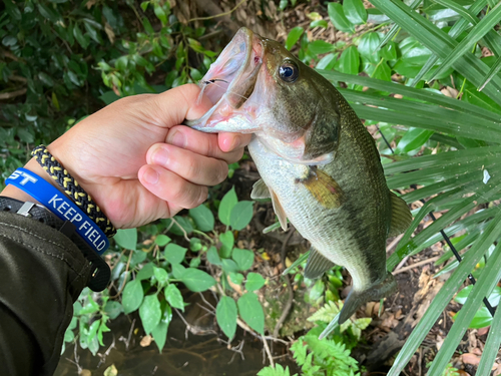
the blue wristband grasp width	0.01 meters
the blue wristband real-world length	0.07 meters
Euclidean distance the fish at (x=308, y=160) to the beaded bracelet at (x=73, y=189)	0.13 meters
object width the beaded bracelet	0.01 meters
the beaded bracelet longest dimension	0.07 meters
